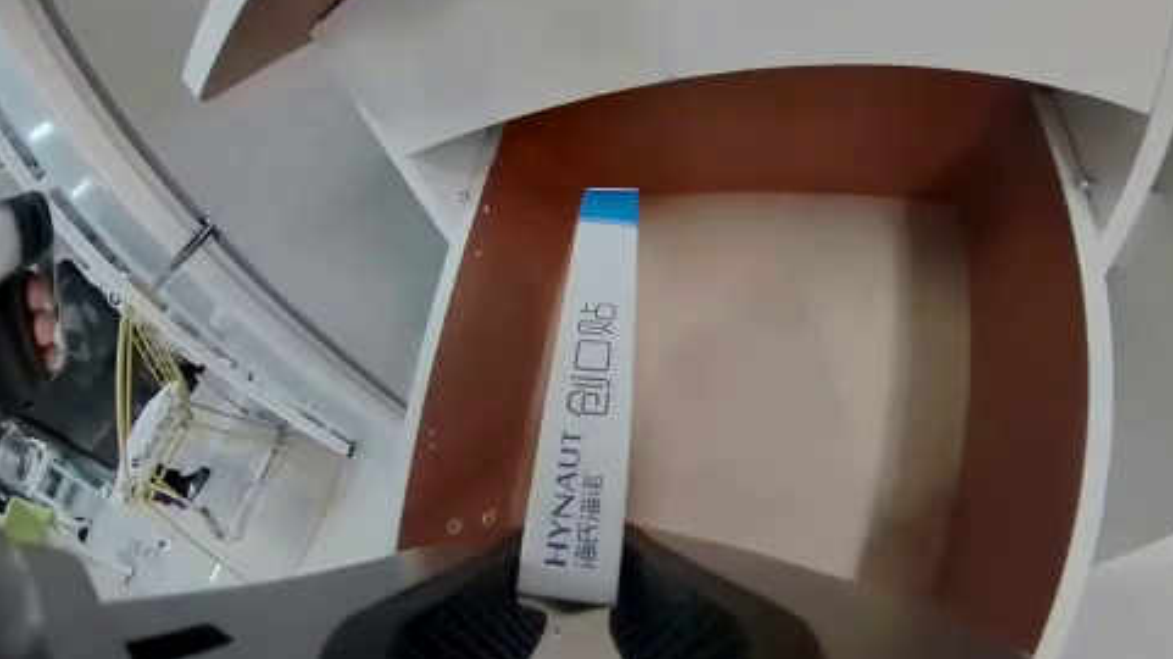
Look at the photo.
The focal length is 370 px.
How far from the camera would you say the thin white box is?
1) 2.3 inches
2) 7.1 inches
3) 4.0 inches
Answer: 3
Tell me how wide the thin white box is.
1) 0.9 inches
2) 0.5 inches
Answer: 1
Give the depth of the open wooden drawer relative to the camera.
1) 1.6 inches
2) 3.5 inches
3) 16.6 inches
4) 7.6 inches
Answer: 4
